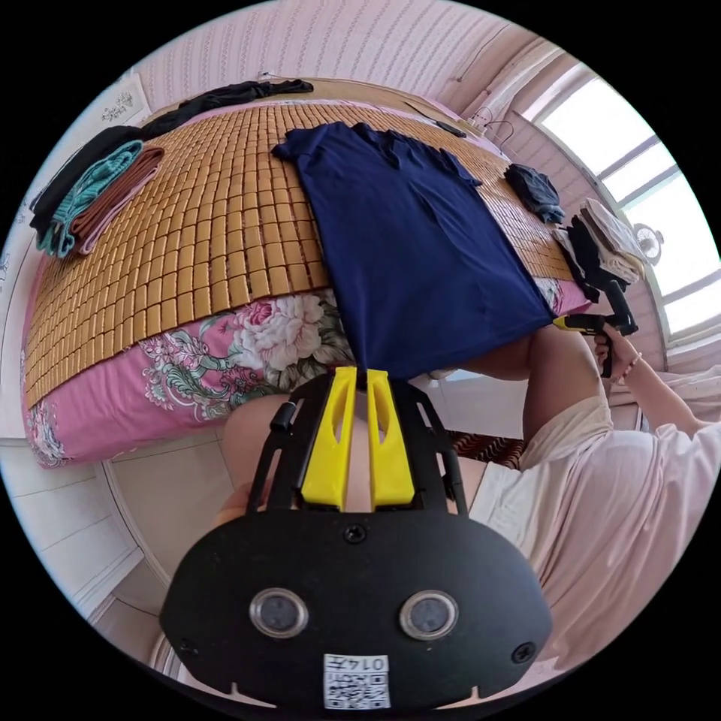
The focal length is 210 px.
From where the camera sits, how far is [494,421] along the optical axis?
112.5cm

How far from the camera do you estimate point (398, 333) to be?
0.30m

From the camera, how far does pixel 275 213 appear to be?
0.28 meters

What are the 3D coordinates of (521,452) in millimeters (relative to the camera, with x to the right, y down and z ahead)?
(337, 181, 350)

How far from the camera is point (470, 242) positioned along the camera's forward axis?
0.39 metres

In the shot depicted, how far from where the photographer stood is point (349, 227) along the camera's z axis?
31.2 cm

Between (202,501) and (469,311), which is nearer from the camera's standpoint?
(469,311)

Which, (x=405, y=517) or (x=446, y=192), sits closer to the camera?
(x=405, y=517)

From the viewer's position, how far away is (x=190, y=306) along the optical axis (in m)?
0.23

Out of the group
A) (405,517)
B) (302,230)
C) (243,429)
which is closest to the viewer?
(405,517)

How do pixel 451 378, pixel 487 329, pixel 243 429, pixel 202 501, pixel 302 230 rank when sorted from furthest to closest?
pixel 451 378, pixel 202 501, pixel 487 329, pixel 302 230, pixel 243 429

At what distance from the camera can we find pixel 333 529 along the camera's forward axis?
4.6 cm

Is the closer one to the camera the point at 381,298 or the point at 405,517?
the point at 405,517

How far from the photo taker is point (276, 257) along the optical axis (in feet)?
0.89

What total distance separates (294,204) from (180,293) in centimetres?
24.0

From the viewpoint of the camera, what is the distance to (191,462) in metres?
0.65

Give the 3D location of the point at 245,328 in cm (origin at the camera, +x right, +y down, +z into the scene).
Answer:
(-15.3, -5.0, 24.9)

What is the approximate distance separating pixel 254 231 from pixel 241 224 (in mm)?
33

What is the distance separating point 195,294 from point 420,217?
428mm

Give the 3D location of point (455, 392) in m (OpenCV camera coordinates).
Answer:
(0.504, 0.137, 1.075)

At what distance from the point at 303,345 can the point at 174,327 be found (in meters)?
0.19

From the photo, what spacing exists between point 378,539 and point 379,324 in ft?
0.89

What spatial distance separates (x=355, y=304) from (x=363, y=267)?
7.2 centimetres
